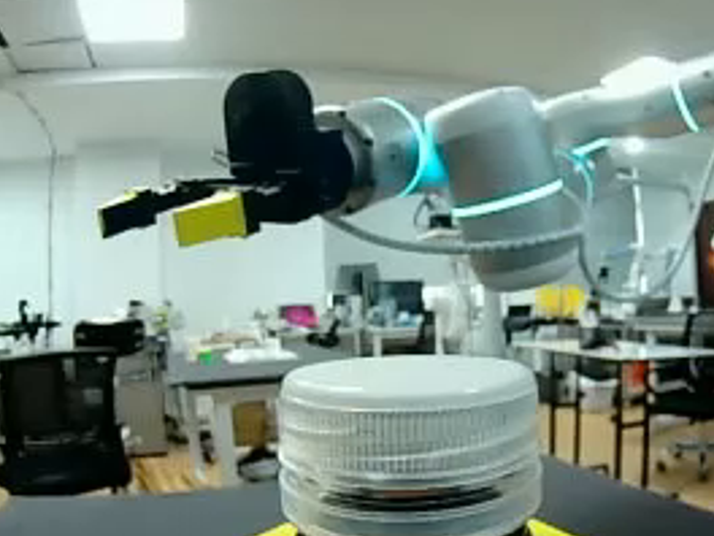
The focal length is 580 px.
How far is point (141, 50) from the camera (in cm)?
239.2
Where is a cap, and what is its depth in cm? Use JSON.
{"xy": [412, 453], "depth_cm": 8.3}
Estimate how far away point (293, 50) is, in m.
2.616
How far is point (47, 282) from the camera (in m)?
3.299
